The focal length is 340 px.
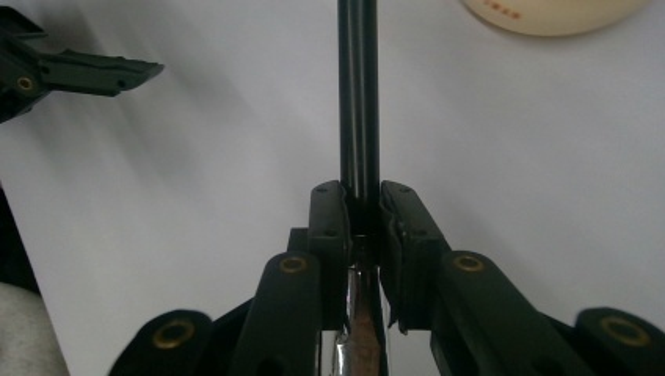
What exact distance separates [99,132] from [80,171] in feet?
0.087

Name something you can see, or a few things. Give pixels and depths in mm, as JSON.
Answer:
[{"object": "rod", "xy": [359, 94], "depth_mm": 89}]

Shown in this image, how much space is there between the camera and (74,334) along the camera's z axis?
0.184 metres

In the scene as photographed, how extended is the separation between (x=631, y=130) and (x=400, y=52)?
112 millimetres

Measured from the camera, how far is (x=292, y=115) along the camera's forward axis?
187mm

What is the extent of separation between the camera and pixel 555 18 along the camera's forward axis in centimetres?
14.5

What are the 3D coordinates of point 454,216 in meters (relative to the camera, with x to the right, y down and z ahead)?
(0.057, 0.014, 0.159)

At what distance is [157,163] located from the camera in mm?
198

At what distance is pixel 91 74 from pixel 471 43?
17.7cm

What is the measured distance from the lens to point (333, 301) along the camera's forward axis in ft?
0.247

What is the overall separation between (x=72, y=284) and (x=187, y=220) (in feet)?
0.252

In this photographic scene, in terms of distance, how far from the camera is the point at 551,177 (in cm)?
15.4

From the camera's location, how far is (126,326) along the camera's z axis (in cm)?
17.9

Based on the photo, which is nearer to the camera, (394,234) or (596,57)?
(394,234)

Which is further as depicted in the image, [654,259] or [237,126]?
[237,126]

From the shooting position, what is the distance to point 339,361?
82 mm

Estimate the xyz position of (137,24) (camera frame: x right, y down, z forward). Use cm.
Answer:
(-13.0, -10.9, 22.6)

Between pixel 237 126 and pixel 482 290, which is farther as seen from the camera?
pixel 237 126
